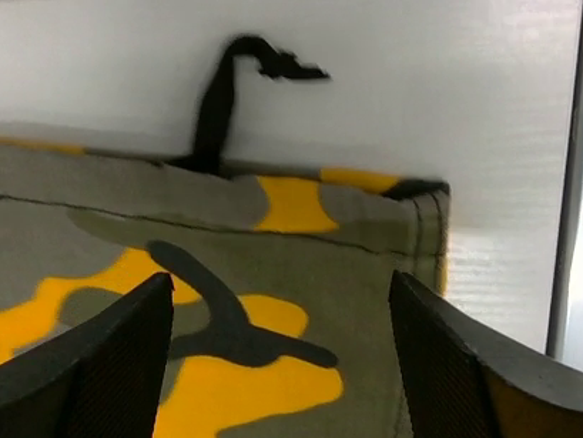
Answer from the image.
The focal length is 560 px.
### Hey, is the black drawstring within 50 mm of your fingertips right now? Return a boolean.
false

